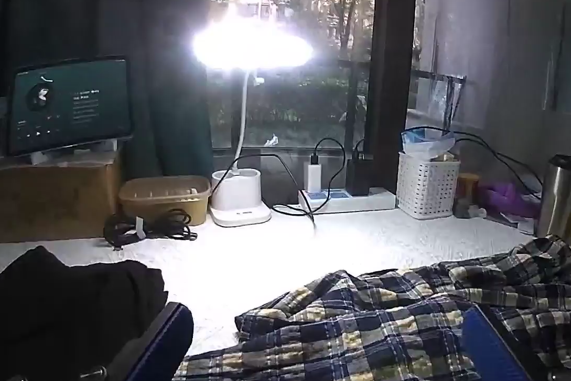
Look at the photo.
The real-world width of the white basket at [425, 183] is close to 11.8 centimetres.
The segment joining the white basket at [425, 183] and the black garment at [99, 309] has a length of 55.0 centimetres.
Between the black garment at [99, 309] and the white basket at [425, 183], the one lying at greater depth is the white basket.
